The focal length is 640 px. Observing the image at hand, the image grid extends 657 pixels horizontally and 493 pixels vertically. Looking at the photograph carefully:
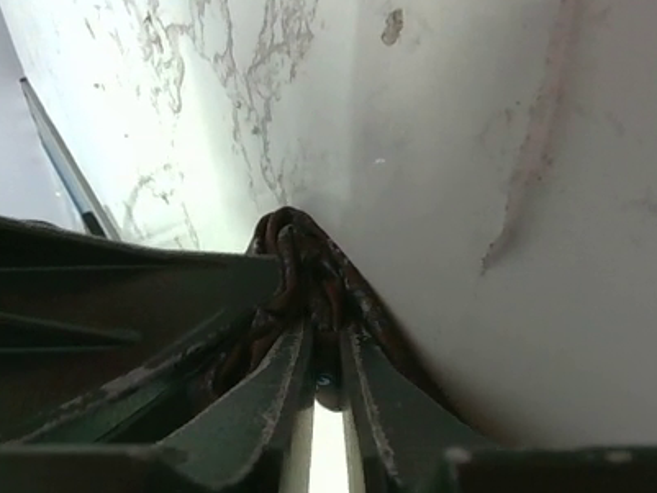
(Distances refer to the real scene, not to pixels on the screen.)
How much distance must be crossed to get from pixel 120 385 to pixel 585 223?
86 mm

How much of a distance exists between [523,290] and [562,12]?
41mm

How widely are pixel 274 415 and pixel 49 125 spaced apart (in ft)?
1.928

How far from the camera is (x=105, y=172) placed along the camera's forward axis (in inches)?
16.37

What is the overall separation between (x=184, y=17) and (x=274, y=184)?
54mm

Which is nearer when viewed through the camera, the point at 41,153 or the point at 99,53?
the point at 99,53

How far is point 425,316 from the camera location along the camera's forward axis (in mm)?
125

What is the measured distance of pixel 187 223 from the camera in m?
0.273

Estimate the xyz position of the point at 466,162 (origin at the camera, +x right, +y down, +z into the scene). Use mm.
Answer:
(20, -12, 95)

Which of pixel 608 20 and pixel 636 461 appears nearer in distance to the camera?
pixel 636 461

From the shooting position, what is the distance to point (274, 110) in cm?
14.8

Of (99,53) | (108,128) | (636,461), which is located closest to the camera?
(636,461)

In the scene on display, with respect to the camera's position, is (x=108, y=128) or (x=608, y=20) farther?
(x=108, y=128)

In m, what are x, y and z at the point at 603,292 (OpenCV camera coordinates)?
(0.035, 0.006, 0.081)

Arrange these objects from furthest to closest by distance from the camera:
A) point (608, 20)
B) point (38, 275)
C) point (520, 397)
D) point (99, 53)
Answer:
point (99, 53) → point (38, 275) → point (520, 397) → point (608, 20)

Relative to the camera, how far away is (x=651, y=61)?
6.3 centimetres

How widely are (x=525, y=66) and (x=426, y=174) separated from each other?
30 millimetres

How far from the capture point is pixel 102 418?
0.115 metres

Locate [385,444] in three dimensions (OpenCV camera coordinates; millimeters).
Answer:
(7, 25, 82)

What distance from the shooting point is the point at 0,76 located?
678mm

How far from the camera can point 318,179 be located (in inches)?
5.61

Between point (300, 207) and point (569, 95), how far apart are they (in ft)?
0.297

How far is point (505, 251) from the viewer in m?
0.096
